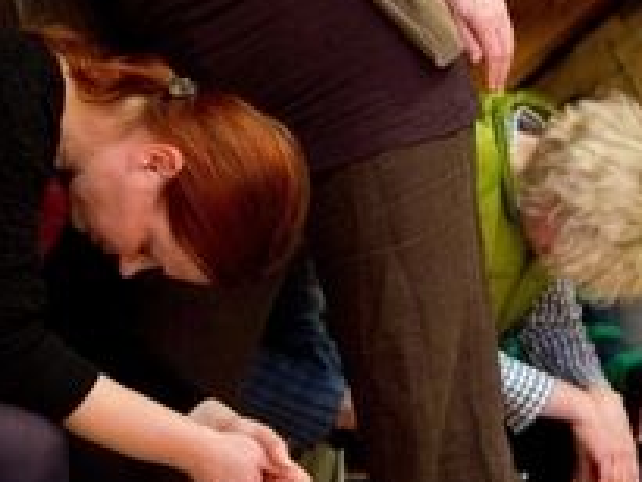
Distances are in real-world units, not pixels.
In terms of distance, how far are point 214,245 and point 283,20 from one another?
0.78 feet

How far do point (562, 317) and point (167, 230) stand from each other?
136 centimetres

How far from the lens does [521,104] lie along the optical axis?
3.24 m

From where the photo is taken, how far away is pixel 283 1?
7.26 ft

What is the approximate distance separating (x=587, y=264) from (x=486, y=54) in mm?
729

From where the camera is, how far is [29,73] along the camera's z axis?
199cm

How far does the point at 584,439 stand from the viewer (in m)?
3.15

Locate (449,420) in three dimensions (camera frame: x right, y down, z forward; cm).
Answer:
(11, 15, 228)

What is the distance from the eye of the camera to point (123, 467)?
206 centimetres

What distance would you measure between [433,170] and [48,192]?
33cm

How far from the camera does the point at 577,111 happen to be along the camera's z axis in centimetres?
304

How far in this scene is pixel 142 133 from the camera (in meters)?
2.05

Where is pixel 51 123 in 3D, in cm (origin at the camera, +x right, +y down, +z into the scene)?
(-20, -9, 199)

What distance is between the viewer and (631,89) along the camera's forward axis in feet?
28.5

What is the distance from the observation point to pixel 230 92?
2.19m

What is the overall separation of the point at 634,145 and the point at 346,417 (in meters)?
0.56

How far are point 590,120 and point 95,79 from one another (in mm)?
1061

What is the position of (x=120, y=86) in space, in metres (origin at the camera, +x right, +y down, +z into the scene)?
(-0.16, -0.12, 2.05)
